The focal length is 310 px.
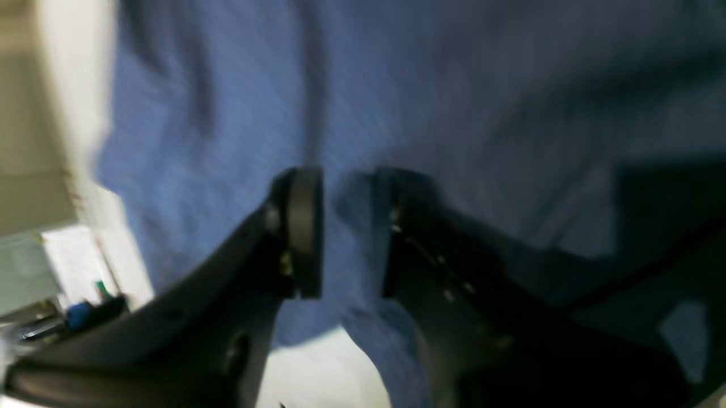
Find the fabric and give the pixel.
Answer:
(396,85)

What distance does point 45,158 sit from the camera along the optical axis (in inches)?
18.51

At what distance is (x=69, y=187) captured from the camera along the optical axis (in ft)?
1.608
